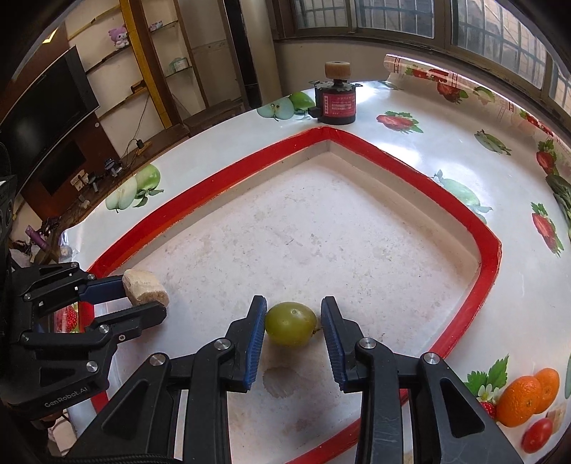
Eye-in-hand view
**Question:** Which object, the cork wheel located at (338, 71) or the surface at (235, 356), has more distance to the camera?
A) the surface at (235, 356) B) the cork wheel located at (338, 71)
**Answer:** B)

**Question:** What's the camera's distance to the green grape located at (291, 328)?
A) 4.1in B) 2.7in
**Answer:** A)

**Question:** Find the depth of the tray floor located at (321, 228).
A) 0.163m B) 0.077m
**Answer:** A)

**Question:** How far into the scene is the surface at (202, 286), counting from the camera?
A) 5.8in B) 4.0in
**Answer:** A)

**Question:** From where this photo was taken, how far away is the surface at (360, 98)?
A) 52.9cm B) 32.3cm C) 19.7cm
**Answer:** B)

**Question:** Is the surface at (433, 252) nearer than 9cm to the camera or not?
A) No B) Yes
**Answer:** A)

